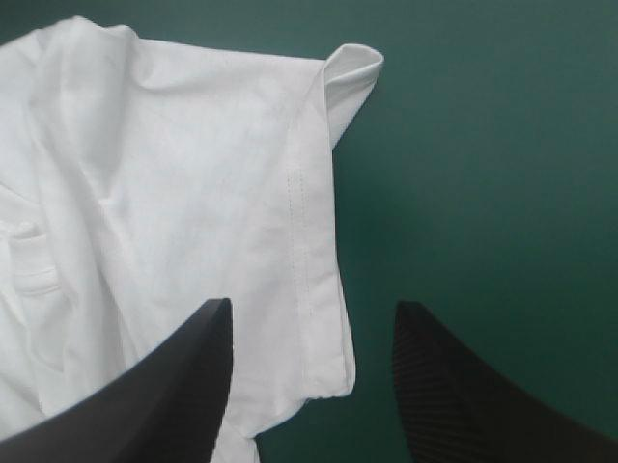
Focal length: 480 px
<question>Please tell me the depth of the T-shirt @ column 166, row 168 as seen from the camera. Report lengths in millimetres.</question>
<answer>about 240 mm</answer>
<question>Before grasping the T-shirt, does the gripper need to go left? Reply YES or NO.</question>
<answer>YES</answer>
<question>What is the up/down distance the TCP must travel in the tool frame to align with the T-shirt in millimetres?</question>
<answer>8 mm up</answer>
